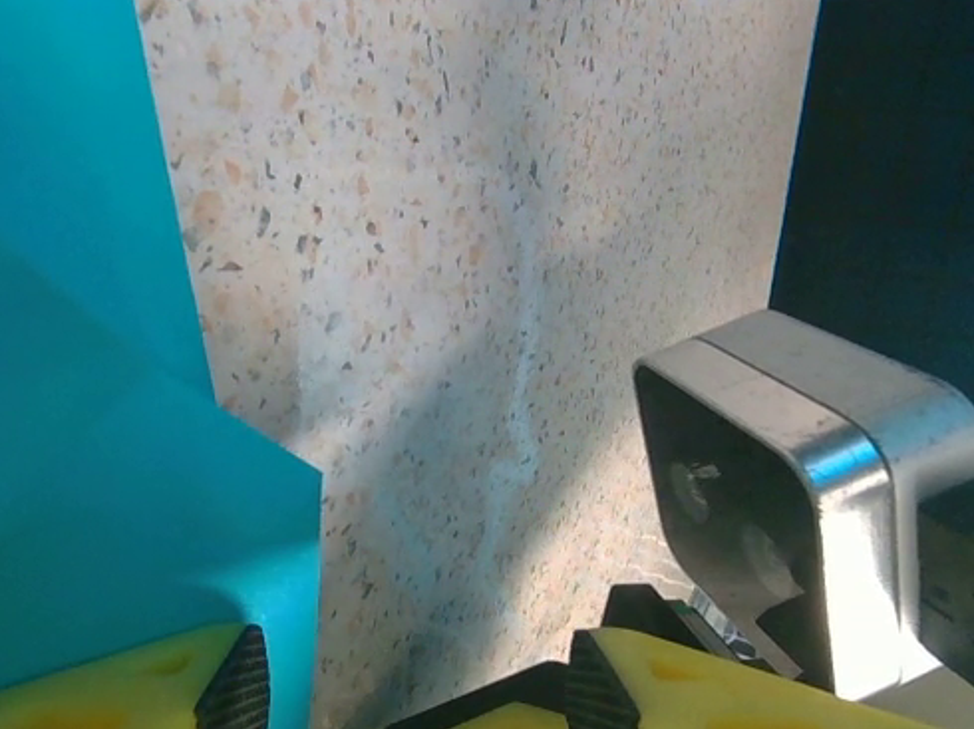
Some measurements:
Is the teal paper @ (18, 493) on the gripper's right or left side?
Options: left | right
left
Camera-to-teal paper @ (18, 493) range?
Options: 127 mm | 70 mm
70 mm
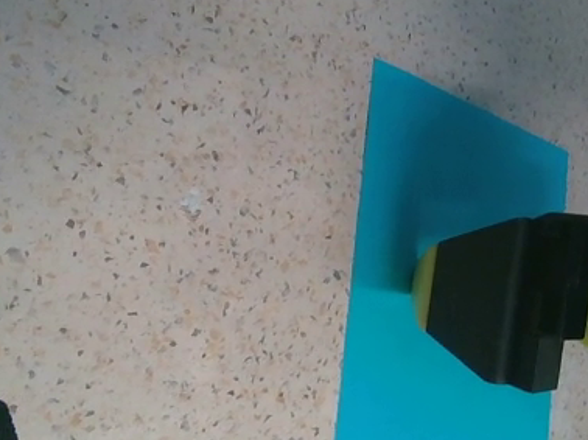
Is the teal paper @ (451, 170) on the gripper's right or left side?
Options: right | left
right
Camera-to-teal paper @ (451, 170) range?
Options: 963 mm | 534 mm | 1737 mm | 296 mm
296 mm
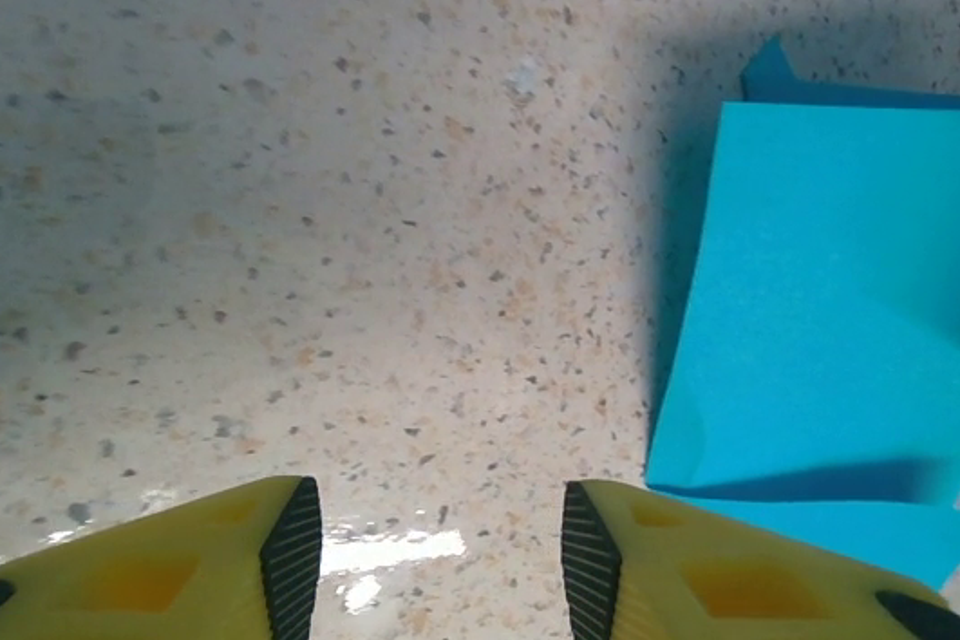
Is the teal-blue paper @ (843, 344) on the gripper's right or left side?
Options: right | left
right
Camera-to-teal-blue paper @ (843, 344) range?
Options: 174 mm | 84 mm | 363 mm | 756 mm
174 mm
